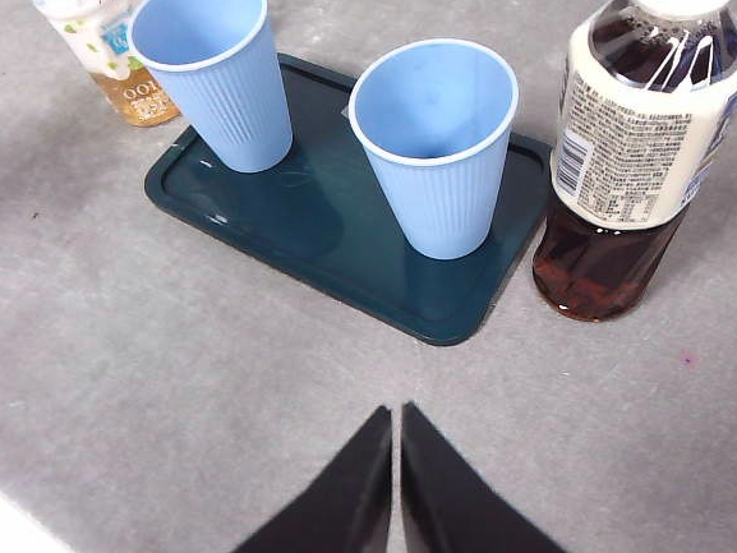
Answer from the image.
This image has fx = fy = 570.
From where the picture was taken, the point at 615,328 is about 32.6 cm away.
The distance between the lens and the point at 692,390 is 30.3 cm.
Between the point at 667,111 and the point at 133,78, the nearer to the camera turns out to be the point at 667,111.
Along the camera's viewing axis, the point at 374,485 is 8.9 cm out.
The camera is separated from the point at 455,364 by 33.3 cm.
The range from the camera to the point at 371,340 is 35.0 cm.
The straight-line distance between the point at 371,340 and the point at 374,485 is 26.1 cm.
